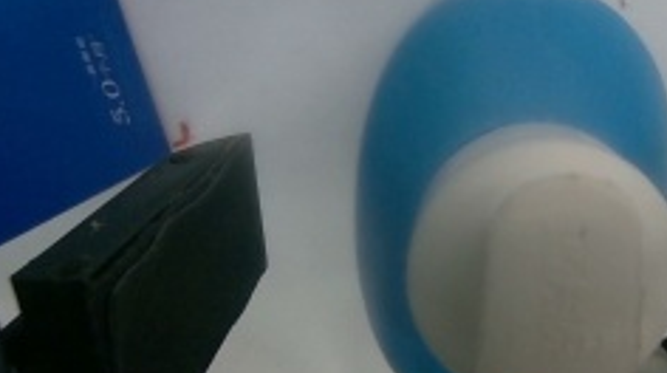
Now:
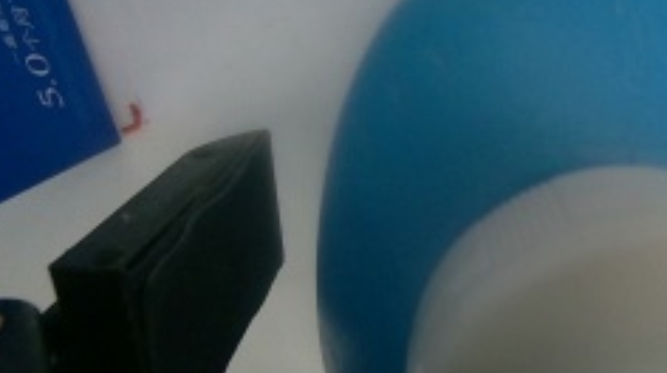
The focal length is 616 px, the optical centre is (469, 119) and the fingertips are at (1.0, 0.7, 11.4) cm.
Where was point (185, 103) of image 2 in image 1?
[226, 120]
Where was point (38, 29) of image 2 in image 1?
[110, 59]
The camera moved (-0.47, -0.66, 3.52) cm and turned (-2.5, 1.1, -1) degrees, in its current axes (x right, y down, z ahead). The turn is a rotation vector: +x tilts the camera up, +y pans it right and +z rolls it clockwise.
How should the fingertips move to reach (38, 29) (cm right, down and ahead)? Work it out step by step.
Same point in image 1: (110, 59)
Lens distortion: small
With the camera's turn undone = (110, 59) rotated by (2.5, -1.1, 1) degrees = (93, 24)
Parallax in x = 93 - 38 = 55 px
Pixels from centre = 93 - 469 = -376 px
Depth = (focal length · move right - pixels from centre · move ahead) / parallax = (616 · (-0.47) - (-376) · 3.52) / 55 = (-289.52 - (-1323.52)) / 55 = 1034 / 55 = 18.8 cm
Right of the camera ≈ -13.4 cm
Down from the camera ≈ -2.8 cm
From the fingertips = (right, down, depth) - fingertips = (-13.4, -2.8, 18.8) - (1.0, 0.7, 11.4) = (-14.4, -3.5, 7.4) cm
Would the fingertips close on that exact spot? no
